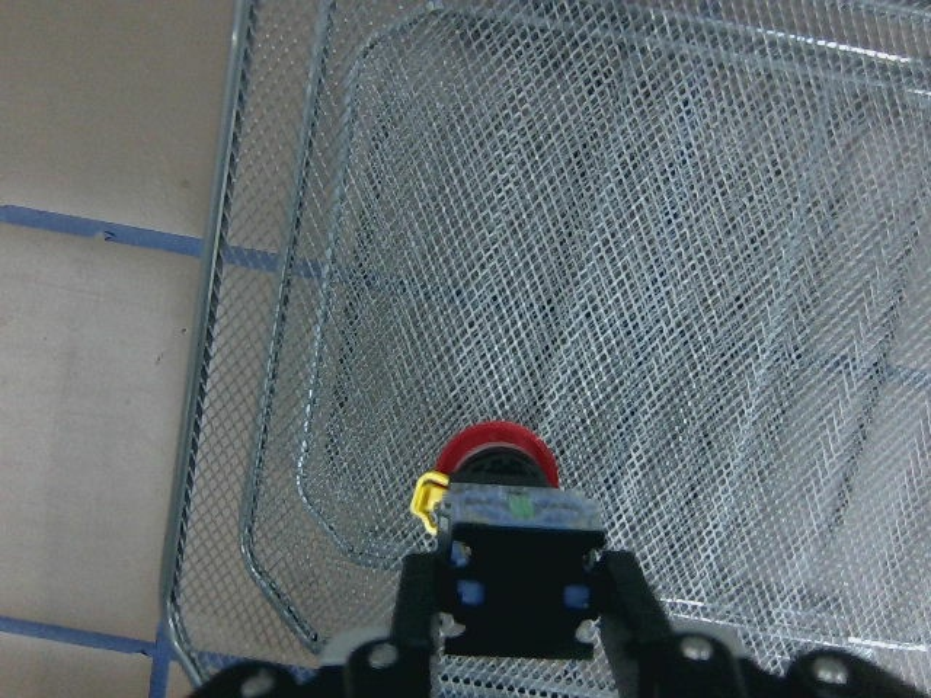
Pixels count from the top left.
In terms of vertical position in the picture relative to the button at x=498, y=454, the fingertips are further down.
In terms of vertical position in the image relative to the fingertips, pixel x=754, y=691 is further down.
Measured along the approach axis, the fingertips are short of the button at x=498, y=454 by 1.5 in.
